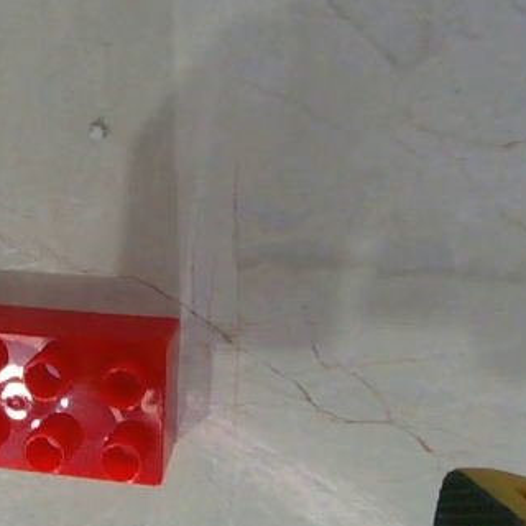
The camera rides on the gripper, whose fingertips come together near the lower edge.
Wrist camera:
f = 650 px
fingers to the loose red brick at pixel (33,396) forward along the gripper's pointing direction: 37 millimetres
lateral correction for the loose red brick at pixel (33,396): left
